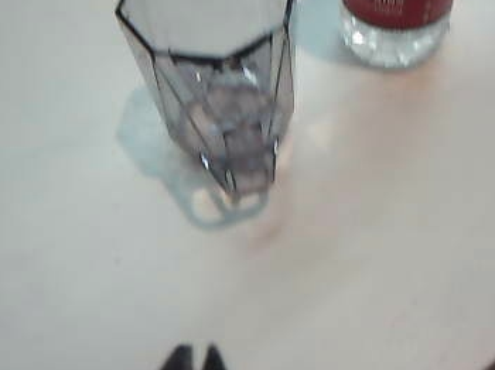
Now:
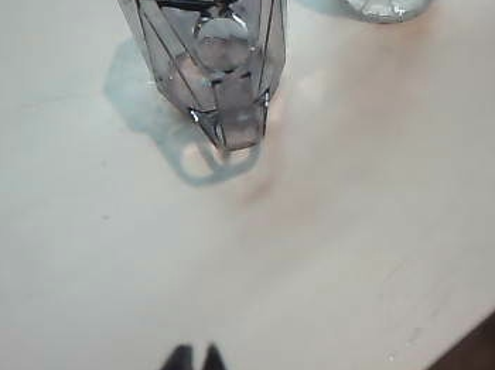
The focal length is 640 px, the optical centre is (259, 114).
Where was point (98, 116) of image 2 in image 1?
[112, 161]
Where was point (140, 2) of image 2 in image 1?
[155, 57]
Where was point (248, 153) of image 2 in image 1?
[257, 198]
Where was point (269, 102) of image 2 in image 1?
[278, 148]
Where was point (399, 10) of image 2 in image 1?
[404, 59]
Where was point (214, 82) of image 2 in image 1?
[225, 133]
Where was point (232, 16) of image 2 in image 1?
[243, 70]
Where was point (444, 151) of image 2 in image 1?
[448, 199]
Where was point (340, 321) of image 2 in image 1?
[346, 367]
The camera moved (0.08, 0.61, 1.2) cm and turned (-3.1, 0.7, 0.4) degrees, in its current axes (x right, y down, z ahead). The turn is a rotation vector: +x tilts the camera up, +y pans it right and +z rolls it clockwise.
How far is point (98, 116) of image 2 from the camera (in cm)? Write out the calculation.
In image 1: (112, 161)
Lens distortion: small
Without the rotation = (112, 161) rotated by (3.1, -0.7, -0.4) degrees = (104, 127)
Shift in y = 127 − 116 = 11 px
Pixels from centre = 127 − 114 = 13 px
Depth = (focal length × move down − pixels from centre × move ahead) / shift = (640 × 0.61 − 13 × 1.2) / 11 = (390.4 − 15.6) / 11 = 374.8 / 11 = 34.1 cm
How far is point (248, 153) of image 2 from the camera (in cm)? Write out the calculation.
In image 1: (257, 198)
Lens distortion: small
Without the rotation = (257, 198) rotated by (3.1, -0.7, -0.4) degrees = (250, 163)
Shift in y = 163 − 153 = 10 px
Pixels from centre = 163 − 114 = 49 px
Depth = (focal length × move down − pixels from centre × move ahead) / shift = (640 × 0.61 − 49 × 1.2) / 10 = (390.4 − 58.8) / 10 = 331.6 / 10 = 33.2 cm
